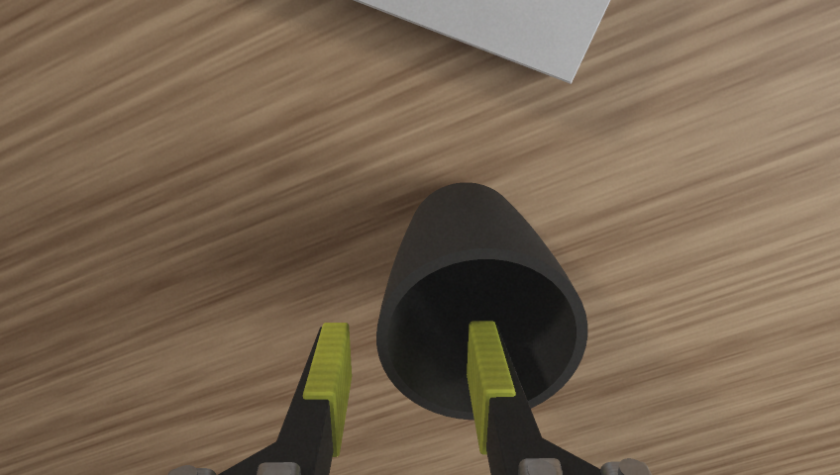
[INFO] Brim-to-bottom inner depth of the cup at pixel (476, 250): 5 centimeters
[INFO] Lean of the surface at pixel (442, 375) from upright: 4°
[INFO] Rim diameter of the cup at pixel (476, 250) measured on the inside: 4 centimeters
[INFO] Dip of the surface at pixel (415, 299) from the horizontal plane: 83°
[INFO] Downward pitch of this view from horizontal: 64°
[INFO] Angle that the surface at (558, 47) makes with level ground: 0°
